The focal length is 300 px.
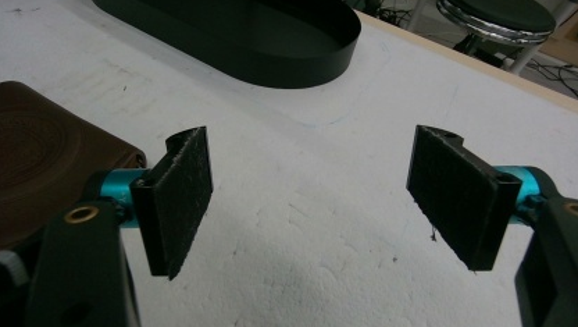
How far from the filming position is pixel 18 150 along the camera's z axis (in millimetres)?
145

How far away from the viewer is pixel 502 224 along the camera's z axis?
0.246 feet

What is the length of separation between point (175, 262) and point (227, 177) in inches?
4.13

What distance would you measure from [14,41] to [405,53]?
0.354 m

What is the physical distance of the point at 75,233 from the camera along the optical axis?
6.2 cm

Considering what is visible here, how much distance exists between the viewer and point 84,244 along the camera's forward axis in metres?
0.059

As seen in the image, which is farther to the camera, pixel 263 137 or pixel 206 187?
pixel 263 137

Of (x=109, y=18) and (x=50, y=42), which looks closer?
(x=50, y=42)

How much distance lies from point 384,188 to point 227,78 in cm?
15.1

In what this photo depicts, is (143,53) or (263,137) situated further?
(143,53)

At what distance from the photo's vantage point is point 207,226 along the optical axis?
0.534 ft

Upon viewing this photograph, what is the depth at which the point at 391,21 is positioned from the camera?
5.765 feet

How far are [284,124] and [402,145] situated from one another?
9.0cm

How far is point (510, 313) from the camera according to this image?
156mm

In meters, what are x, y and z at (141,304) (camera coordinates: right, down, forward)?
(-0.066, 0.063, 0.134)

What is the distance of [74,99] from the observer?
0.680 feet

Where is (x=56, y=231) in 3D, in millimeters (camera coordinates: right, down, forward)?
(-48, 14, 62)
